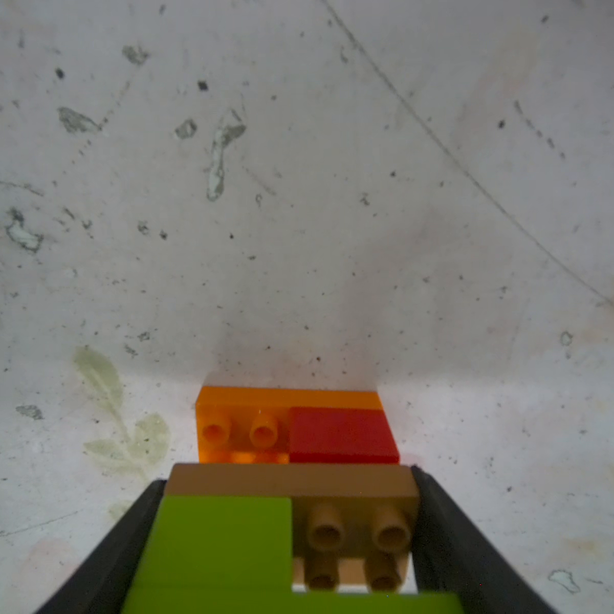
longest extent of the green brick at [220, 540]	3.1 cm
measured depth of the green brick at [220, 540]	7.4 cm
